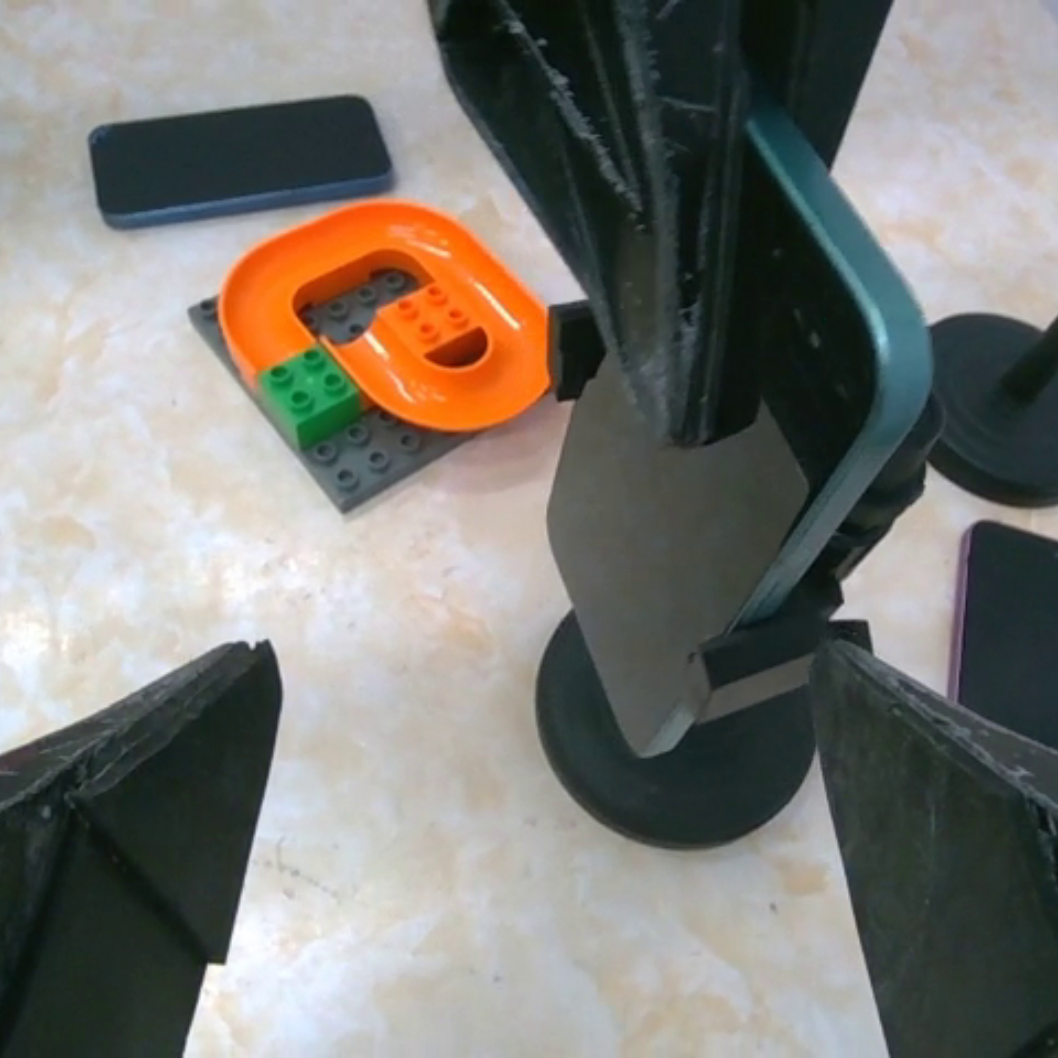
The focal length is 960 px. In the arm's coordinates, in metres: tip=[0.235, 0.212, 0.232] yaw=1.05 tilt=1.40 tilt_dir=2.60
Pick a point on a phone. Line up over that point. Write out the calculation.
Phone: at (221, 164)
Going straight down, the gripper lands at: (448, 906)
Gap right in the image ≈ -0.138 m
Gap up in the image ≈ 0.352 m
Image right, in the arm's axes = (cos(yaw), sin(yaw)) = (cos(1.05), sin(1.05)) = (0.498, 0.867)
Image up, in the arm's axes = (-sin(yaw), cos(yaw)) = (-0.867, 0.498)
Move = gap right × image right + gap up × image up = -0.138 × (0.498, 0.867) + 0.352 × (-0.867, 0.498) = (-0.374, 0.056) m
Target = tip + move = (0.235, 0.212) + (-0.374, 0.056) = (-0.139, 0.268) m
Length of the move = √((-0.374)² + 0.056²) = 0.378 m
Lined up already (within 0.02 m)? 0.378 ≥ 0.02, so no
